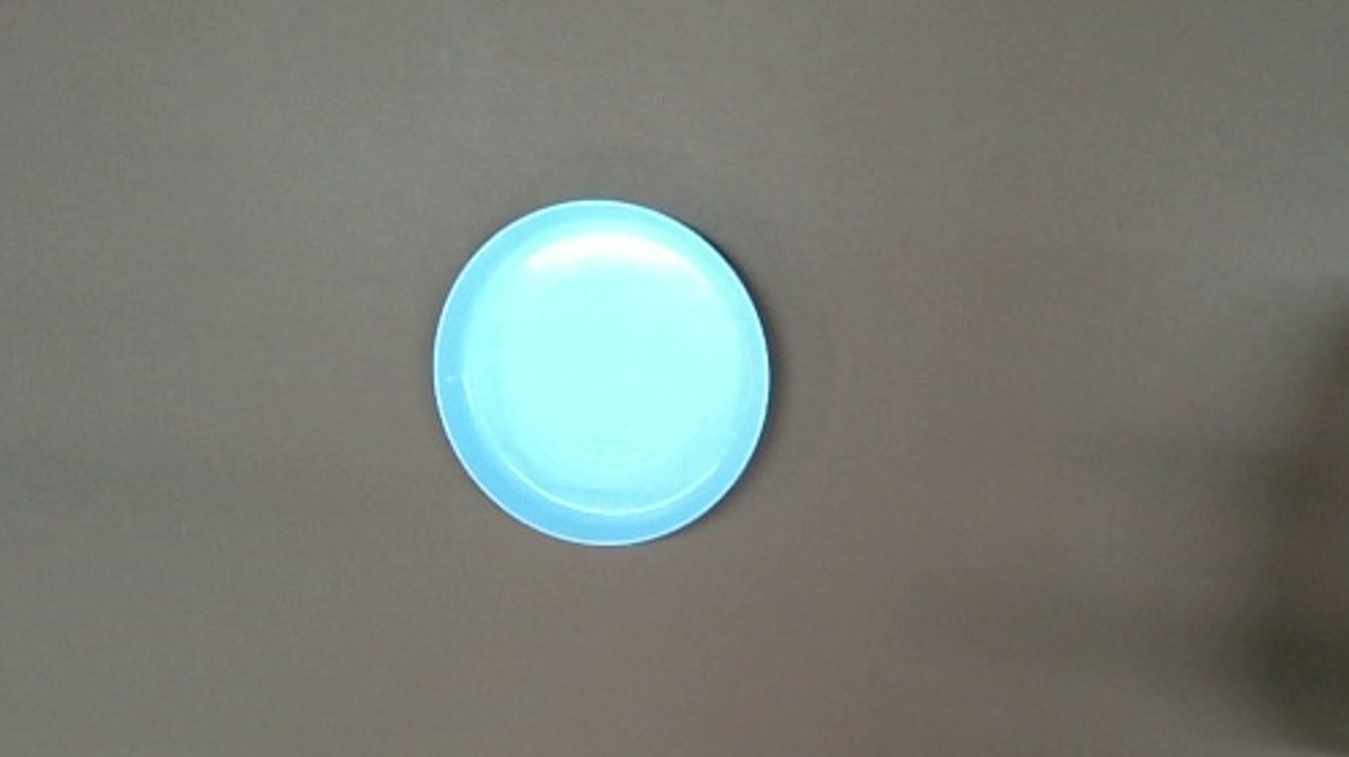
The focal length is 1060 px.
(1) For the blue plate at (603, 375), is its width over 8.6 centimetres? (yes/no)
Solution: Yes
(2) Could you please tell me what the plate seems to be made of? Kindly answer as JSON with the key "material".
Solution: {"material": "plastic"}
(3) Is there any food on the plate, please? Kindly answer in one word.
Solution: No
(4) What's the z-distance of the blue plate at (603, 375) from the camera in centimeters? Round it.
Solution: Approximately 58 centimetres
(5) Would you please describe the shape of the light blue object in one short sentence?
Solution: The light blue object is round.
